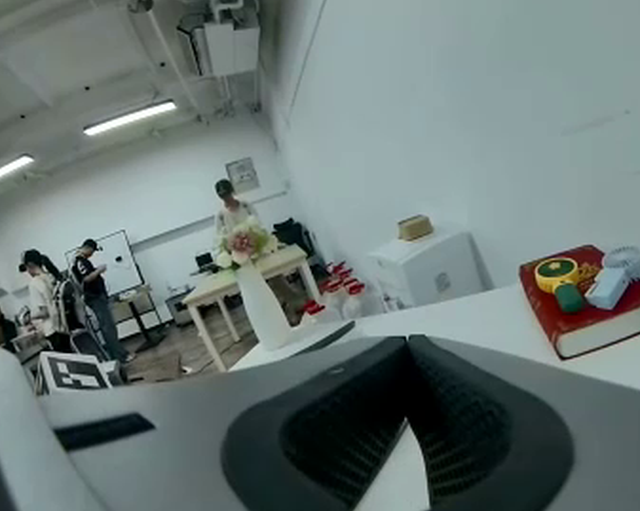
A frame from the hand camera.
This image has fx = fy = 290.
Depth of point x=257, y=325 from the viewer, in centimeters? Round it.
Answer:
~83 cm
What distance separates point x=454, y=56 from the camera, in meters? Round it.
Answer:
~0.62 m
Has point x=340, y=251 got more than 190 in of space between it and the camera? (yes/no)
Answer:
No
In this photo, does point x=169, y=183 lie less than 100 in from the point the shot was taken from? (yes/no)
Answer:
No
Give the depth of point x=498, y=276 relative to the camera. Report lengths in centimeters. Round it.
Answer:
~85 cm
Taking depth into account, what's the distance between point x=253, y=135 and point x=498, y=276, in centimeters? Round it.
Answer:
~514 cm
